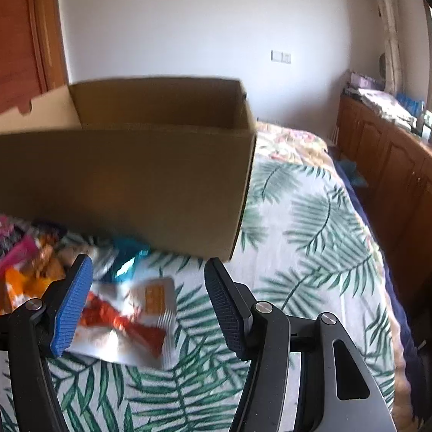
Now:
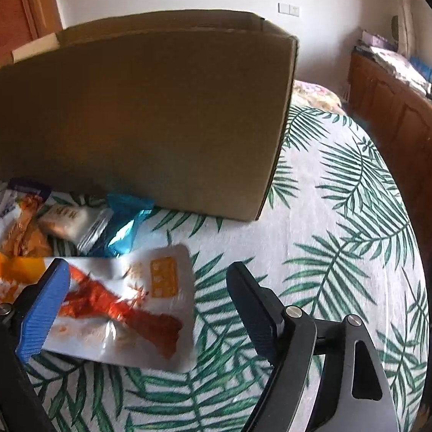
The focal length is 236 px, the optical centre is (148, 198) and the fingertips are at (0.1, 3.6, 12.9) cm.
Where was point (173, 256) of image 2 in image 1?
[162, 284]
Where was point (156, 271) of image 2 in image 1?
[149, 295]
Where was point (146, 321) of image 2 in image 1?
[140, 331]
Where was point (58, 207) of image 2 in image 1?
[73, 245]
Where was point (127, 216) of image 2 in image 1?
[129, 255]
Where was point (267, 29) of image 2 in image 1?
[240, 118]
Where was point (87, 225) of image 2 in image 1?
[98, 260]
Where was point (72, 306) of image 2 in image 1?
[85, 318]
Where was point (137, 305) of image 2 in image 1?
[134, 319]
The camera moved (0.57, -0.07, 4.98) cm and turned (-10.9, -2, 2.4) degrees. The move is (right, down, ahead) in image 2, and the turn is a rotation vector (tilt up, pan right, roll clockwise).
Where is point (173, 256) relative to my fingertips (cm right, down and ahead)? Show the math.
Same point in image 1: (162, 284)
Lens distortion: too large to triangulate
Depth ≈ 12.1 cm
Right of the camera = (x - centre x) × depth / focal length = (173 - 148) × 12.1 / 236 = 1.3 cm
Down from the camera = (y - centre y) × depth / focal length = (256 - 198) × 12.1 / 236 = 3.0 cm
From the fingertips = (right, down, depth) - fingertips = (1.3, 3.0, 12.1) - (0.1, 3.6, 12.9) = (1.2, -0.6, -0.8) cm
If I closed now, would that point be between the fingertips? yes
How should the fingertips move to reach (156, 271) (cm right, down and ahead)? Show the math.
Same point in image 1: (149, 295)
Lens distortion: too large to triangulate
Depth ≈ 12.2 cm
Right of the camera = (x - centre x) × depth / focal length = (156 - 148) × 12.2 / 236 = 0.4 cm
Down from the camera = (y - centre y) × depth / focal length = (271 - 198) × 12.2 / 236 = 3.8 cm
From the fingertips = (right, down, depth) - fingertips = (0.4, 3.8, 12.2) - (0.1, 3.6, 12.9) = (0.3, 0.2, -0.7) cm
If I closed now, would that point be between the fingertips? yes
